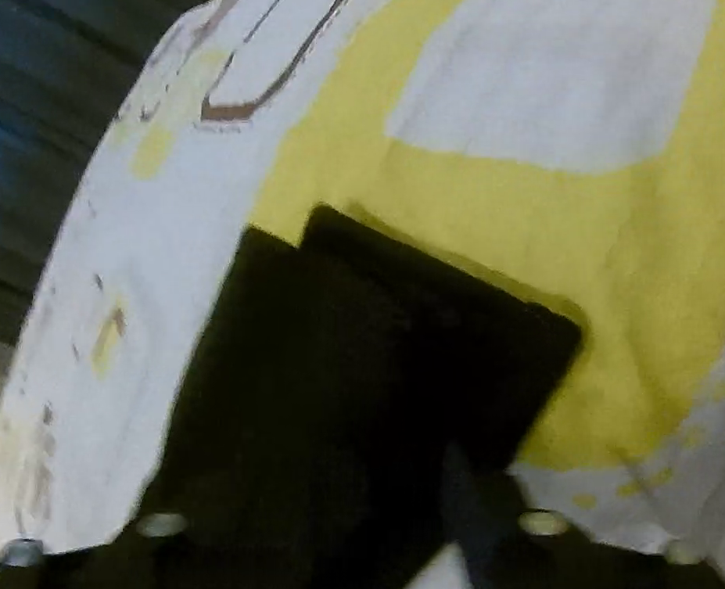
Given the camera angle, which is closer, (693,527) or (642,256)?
(693,527)

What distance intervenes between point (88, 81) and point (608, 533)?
319.6 centimetres

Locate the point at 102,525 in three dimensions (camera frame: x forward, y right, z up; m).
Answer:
(0.256, -0.171, -0.151)

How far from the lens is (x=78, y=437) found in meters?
0.36

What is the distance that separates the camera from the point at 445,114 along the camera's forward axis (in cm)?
16.3

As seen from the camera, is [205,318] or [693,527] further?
[205,318]

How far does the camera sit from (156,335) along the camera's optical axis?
283 millimetres

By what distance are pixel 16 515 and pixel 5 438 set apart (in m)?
0.49

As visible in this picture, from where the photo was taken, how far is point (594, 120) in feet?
0.39

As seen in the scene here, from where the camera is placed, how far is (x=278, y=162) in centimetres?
24.7

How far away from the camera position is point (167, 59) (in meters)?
0.95

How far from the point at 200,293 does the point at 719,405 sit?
0.24m

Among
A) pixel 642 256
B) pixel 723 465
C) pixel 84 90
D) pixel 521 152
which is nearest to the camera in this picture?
pixel 723 465

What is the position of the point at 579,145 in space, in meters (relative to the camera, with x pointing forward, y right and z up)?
(0.121, 0.061, 0.042)

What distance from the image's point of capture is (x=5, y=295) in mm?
2508

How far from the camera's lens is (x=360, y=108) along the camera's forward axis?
0.21m

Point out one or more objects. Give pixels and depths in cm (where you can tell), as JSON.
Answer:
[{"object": "bedspread", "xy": [550, 56], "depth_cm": 13.6}, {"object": "pants", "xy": [385, 339]}]

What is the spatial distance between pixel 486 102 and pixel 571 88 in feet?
0.10
